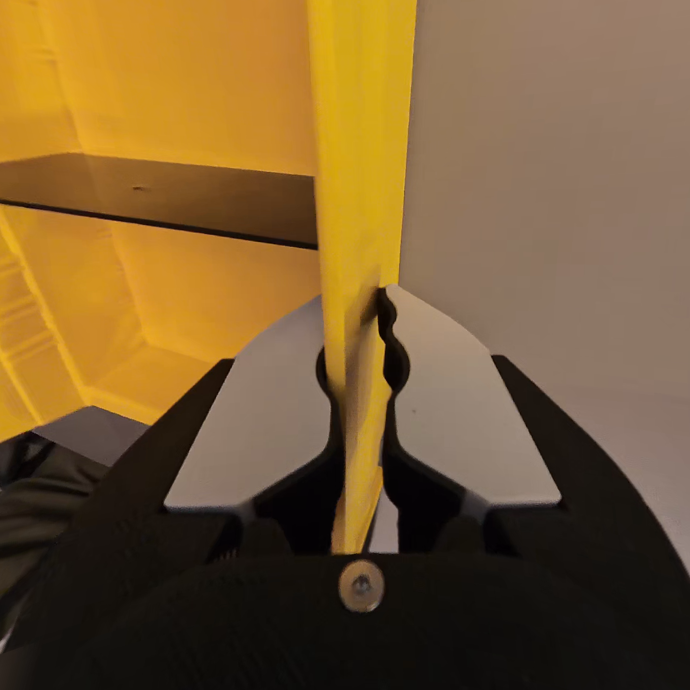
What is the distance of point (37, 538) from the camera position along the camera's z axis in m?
0.496

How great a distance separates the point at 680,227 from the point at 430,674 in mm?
159

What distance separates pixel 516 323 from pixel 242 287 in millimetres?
142

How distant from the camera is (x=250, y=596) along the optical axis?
2.08 inches

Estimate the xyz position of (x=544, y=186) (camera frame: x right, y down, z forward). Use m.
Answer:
(0.076, -0.061, 0.139)

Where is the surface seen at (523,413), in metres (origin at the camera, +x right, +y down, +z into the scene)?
(0.037, 0.014, 0.080)

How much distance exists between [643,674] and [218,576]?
51mm

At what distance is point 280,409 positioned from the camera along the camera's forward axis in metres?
0.084

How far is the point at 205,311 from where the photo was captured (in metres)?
0.234

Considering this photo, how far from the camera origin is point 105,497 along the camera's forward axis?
0.229 ft

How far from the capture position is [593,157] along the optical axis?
0.128m

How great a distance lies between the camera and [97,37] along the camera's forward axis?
0.171 m

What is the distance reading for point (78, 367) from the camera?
24.5 centimetres

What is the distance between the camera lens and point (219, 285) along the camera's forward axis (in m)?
0.219

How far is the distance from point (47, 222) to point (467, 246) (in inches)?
8.44

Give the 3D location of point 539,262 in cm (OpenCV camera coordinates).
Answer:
(8.2, -3.6, 15.5)
